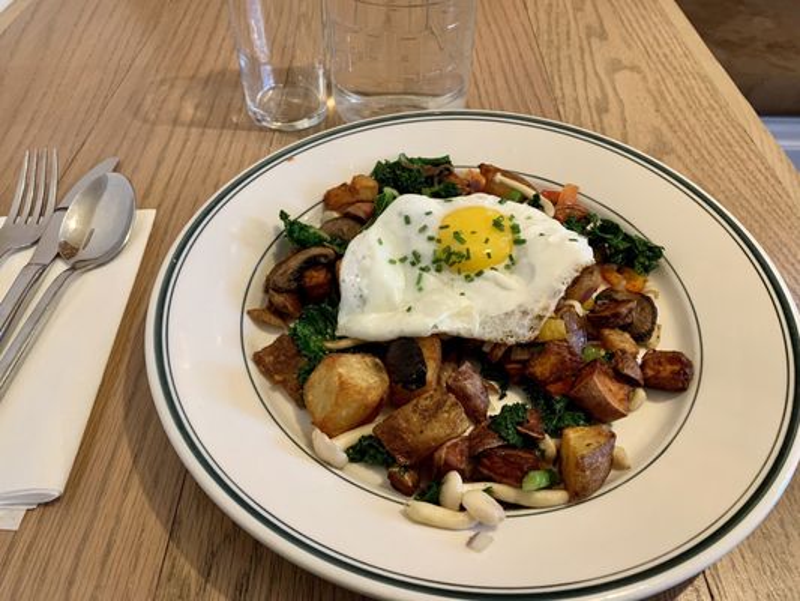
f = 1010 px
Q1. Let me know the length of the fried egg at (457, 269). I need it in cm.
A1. approx. 10.9 cm

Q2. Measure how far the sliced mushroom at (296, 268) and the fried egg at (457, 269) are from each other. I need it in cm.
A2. approx. 6.9 cm

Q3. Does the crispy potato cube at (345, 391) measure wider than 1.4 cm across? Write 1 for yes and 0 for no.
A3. 1

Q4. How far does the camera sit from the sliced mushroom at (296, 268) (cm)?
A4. approx. 43.6 cm

